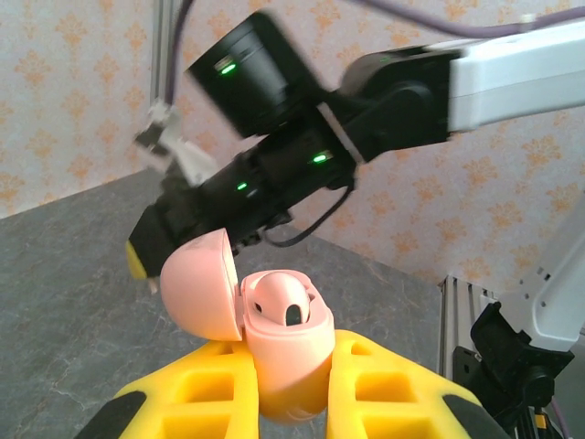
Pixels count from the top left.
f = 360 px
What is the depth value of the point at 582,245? 32.1 cm
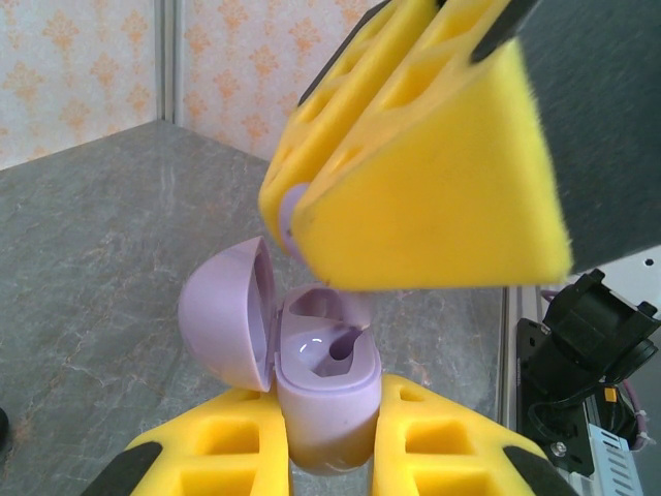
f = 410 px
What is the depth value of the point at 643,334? 34.4 cm
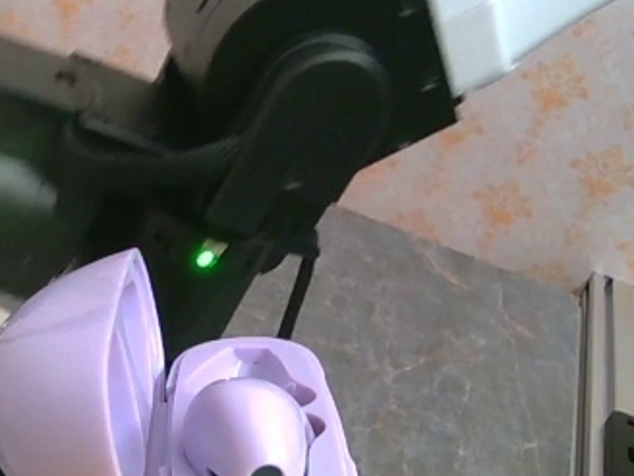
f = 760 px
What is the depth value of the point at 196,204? 20.1 cm
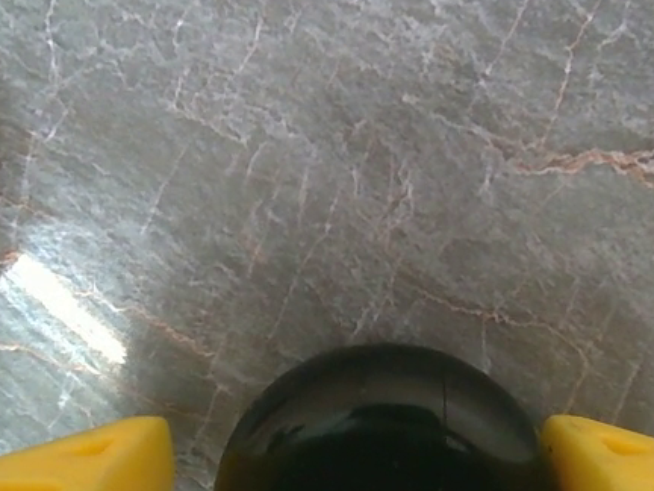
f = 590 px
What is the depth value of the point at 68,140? 9.2 cm
